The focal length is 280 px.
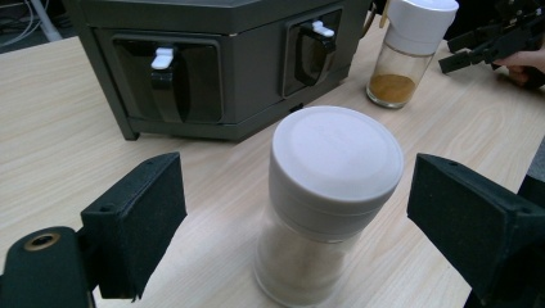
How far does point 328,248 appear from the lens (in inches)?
5.01

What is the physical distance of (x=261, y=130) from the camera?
0.986ft

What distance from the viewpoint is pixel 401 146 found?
0.301 m

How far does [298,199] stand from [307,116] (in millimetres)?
41

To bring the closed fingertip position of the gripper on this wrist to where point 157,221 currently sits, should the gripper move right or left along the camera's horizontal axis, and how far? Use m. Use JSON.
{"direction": "left", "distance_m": 0.043}

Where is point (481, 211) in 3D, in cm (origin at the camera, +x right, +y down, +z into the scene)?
(5.3, 1.4, 7.0)

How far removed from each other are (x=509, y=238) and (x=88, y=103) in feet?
1.187

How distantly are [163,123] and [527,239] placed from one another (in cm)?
25.6

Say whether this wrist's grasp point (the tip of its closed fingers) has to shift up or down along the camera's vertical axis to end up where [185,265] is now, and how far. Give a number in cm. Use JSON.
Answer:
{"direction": "down", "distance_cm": 7.0}

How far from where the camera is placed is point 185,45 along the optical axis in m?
0.201

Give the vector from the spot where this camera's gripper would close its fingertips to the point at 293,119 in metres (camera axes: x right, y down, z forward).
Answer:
(0.000, -0.023, 0.011)

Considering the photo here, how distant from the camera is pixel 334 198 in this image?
0.327 ft

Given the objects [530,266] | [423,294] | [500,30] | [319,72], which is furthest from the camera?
[500,30]

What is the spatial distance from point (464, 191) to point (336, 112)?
6.7 centimetres

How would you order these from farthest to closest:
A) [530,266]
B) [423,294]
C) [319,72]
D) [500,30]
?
[500,30] → [319,72] → [423,294] → [530,266]

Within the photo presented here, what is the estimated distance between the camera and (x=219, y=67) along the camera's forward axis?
213 mm

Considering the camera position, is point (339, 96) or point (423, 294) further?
point (339, 96)

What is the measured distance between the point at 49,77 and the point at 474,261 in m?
0.432

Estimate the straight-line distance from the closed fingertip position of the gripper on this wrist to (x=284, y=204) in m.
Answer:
0.014

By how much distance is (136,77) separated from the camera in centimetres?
22.1

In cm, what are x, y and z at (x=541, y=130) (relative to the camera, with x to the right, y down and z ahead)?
(33.1, -3.0, 34.1)

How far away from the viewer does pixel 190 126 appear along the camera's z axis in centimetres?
26.0

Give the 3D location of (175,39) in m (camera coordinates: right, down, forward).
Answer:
(-0.070, -0.083, 0.199)

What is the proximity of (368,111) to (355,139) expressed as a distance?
243mm

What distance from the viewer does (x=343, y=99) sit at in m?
0.356

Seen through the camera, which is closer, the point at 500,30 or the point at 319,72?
the point at 319,72

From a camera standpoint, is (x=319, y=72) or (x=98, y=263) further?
(x=319, y=72)
